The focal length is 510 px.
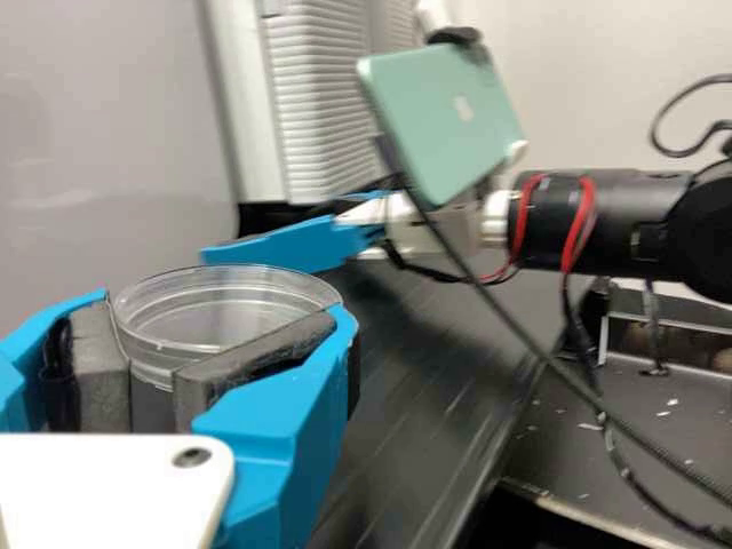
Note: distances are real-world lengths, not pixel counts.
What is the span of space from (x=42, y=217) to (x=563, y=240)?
13.88 inches

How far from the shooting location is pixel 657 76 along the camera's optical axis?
0.683 metres

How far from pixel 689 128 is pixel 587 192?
533mm

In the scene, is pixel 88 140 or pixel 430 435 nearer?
pixel 430 435

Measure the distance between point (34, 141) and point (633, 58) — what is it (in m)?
0.703

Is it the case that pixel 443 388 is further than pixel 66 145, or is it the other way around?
pixel 66 145

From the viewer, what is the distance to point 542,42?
2.440 ft

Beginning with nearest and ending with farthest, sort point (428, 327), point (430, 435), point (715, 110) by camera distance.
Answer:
point (430, 435) < point (428, 327) < point (715, 110)

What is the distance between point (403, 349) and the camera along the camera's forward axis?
1.049ft

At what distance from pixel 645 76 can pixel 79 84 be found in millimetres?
674

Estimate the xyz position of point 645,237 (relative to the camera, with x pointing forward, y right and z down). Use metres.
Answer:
(0.268, 0.147, -0.017)

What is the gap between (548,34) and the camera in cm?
73.6

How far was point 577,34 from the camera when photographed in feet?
2.353

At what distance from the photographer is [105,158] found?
1.355 ft

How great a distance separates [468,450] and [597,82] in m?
0.660

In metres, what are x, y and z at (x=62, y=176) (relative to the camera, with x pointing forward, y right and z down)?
(0.383, -0.222, -0.070)

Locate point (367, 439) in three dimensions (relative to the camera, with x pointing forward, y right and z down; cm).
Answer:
(24.0, 0.3, 7.9)

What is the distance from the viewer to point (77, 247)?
0.401m

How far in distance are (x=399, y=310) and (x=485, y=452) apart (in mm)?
151

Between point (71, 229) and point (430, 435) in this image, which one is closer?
point (430, 435)

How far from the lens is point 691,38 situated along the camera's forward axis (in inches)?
25.51

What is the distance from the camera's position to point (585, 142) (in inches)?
29.81

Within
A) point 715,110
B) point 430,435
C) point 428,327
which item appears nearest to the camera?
point 430,435
